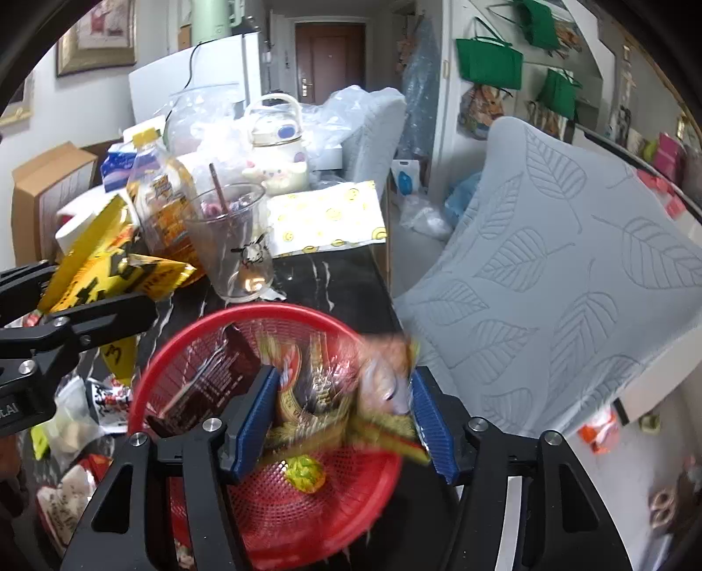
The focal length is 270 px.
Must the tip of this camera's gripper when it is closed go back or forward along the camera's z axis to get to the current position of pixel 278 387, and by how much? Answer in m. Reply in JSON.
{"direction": "back", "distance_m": 0.033}

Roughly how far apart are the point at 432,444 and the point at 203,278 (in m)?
0.326

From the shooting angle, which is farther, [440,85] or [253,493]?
[440,85]

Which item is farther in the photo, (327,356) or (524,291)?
(524,291)

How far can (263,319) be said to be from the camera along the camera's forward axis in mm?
199

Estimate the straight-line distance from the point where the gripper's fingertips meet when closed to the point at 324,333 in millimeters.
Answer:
63

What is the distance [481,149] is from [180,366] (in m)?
1.981

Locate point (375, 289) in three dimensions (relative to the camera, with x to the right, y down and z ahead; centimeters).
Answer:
(3.3, -1.2, 30.0)

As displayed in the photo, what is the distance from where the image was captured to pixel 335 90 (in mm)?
2794

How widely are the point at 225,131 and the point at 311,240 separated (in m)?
0.256

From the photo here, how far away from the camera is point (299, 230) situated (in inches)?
12.66

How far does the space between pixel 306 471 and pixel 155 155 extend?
12.87 inches

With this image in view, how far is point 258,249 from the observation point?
0.247 m

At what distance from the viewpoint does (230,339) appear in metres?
0.190

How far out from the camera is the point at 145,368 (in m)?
0.216

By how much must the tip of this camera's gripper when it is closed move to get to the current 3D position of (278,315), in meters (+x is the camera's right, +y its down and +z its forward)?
(-0.051, -0.025, 0.069)

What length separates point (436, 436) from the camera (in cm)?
7.3

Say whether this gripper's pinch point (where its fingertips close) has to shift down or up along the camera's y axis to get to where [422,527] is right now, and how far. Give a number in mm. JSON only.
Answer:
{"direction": "down", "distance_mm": 120}

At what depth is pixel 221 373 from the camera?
0.170 meters

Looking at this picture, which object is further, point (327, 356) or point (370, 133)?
point (370, 133)

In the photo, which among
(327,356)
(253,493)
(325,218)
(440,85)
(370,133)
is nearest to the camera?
(327,356)

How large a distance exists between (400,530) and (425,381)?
0.434 ft

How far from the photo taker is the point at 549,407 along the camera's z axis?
0.864ft

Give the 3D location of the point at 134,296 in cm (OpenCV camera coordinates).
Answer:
(-9.0, -0.1, 9.0)

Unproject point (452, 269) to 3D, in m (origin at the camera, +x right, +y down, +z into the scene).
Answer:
(0.195, -0.057, 0.465)

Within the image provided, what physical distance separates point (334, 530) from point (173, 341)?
0.544 feet

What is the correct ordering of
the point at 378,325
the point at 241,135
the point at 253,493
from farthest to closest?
the point at 241,135 → the point at 378,325 → the point at 253,493
